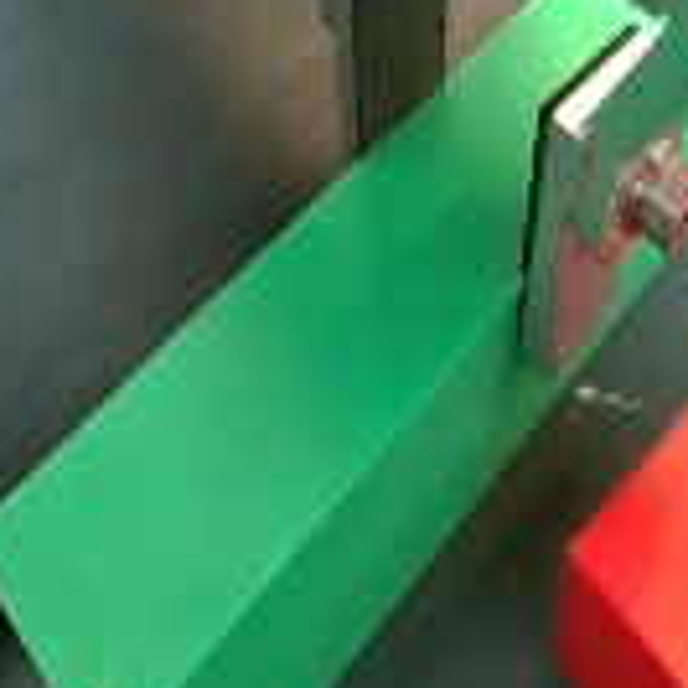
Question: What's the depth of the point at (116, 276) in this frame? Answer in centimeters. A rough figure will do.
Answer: Somewhere near 16 centimeters.

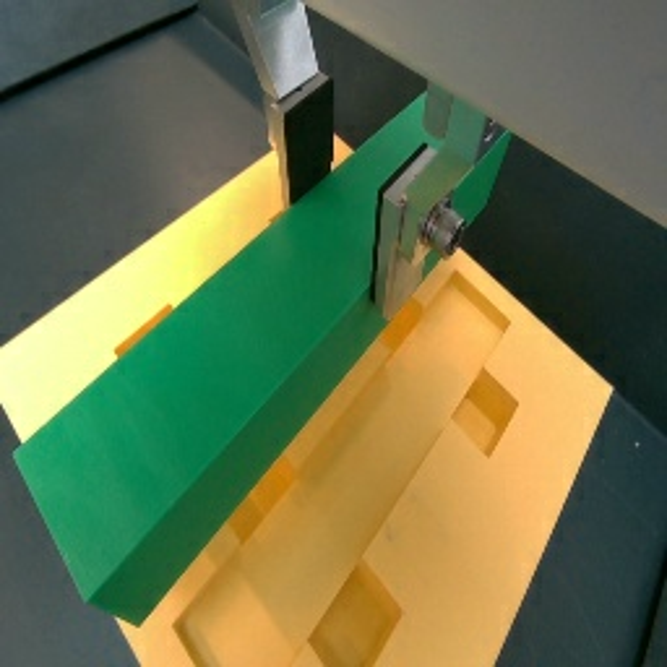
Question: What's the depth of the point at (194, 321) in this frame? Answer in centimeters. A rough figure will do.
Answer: Somewhere near 12 centimeters.

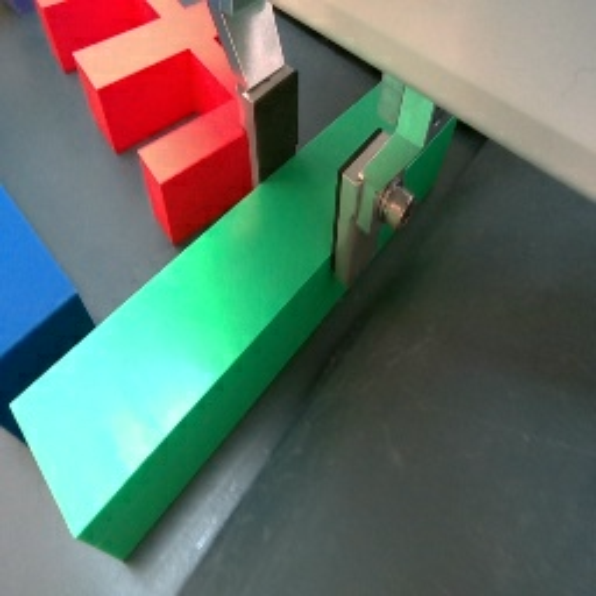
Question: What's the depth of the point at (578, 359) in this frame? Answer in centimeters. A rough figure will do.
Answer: Somewhere near 9 centimeters.

